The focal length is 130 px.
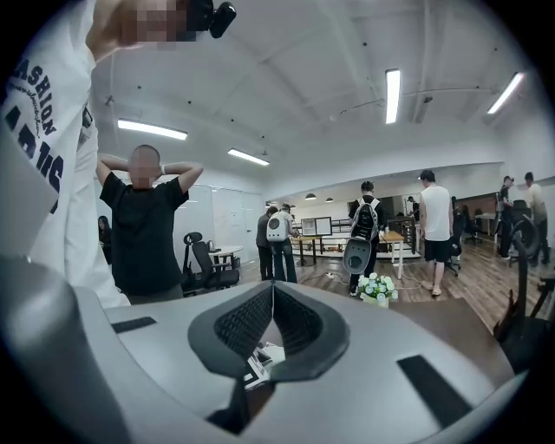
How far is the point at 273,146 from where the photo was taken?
13.352ft

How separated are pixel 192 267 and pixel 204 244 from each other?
1462 millimetres

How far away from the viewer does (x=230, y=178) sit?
4199 millimetres

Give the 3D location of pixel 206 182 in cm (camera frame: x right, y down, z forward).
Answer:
(-202.7, -108.1, 357.5)

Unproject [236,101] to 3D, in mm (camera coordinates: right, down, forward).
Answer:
(-846, -2552, 2239)

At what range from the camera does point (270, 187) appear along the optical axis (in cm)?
516.7

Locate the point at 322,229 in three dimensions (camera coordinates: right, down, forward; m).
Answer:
(1.150, 0.257, 3.106)

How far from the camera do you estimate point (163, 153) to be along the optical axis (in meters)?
2.608

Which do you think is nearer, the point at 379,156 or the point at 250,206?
the point at 379,156

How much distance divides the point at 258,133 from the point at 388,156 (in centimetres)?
364.2

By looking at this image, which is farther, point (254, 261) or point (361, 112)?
point (254, 261)

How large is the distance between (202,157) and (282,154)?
2.669 meters

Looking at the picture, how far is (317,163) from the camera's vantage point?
3.905 m

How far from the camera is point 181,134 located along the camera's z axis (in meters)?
1.877

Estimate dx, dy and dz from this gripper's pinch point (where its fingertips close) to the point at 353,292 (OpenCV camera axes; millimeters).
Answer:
(1218, 1091, 1597)

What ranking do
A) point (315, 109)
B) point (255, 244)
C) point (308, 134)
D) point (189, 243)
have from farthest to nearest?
point (255, 244)
point (308, 134)
point (315, 109)
point (189, 243)

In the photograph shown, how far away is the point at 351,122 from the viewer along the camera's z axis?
2.856m

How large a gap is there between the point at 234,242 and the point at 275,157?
327.7 centimetres

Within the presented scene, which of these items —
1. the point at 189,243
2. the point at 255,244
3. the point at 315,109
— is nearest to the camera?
the point at 189,243

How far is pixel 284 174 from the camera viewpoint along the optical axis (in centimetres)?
470.5

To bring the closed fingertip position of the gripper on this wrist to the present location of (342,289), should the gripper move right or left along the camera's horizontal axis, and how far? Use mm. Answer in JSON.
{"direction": "right", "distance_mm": 1143}

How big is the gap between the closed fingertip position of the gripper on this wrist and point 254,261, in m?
4.535

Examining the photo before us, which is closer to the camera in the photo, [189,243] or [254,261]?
[189,243]

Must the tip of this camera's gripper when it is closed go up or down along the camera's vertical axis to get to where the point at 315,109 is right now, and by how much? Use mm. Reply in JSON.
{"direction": "up", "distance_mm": 2721}

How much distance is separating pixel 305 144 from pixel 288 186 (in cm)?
157.8

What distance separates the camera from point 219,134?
3067 mm

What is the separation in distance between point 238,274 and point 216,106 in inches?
138.40
